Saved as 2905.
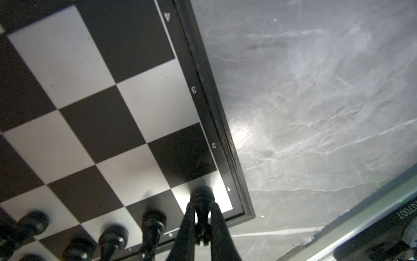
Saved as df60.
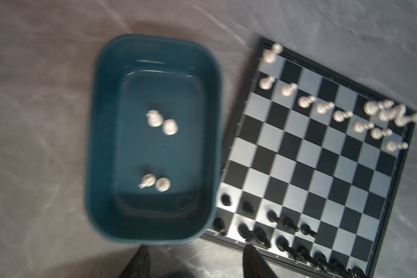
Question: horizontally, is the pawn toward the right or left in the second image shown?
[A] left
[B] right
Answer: B

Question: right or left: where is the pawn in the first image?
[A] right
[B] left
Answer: B

